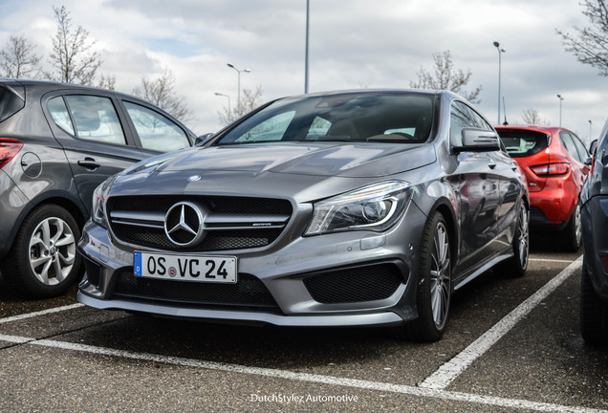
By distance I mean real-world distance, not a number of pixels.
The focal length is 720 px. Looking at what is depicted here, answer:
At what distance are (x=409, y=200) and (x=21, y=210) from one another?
8.96 feet

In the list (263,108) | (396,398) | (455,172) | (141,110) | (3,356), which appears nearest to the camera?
(396,398)

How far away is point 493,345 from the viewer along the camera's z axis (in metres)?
3.86

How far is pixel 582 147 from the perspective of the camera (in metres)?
9.38

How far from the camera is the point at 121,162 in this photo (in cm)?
571

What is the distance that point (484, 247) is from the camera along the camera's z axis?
4938mm

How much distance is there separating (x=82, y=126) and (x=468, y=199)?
2.99 meters

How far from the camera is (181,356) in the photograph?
3598 millimetres

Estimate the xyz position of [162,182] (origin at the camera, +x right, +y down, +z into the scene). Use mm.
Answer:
(-713, -123, 3635)

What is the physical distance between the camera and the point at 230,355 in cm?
362

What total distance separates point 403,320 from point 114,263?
4.82 feet

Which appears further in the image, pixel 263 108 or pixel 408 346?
pixel 263 108

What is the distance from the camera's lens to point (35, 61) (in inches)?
1163

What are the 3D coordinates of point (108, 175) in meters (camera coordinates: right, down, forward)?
(-1.51, -0.24, 5.55)

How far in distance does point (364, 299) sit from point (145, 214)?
45.9 inches

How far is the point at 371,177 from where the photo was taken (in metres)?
3.49

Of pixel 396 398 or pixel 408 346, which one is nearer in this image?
pixel 396 398

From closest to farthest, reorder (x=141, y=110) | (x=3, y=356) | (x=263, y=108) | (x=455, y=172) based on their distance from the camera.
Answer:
(x=3, y=356) < (x=455, y=172) < (x=263, y=108) < (x=141, y=110)

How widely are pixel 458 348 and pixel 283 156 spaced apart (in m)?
1.38

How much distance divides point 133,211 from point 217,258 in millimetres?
611

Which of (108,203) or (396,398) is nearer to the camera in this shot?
(396,398)

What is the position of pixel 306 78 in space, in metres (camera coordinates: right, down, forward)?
(0.08, -4.28, 24.12)

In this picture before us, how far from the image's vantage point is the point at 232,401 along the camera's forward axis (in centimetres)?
292
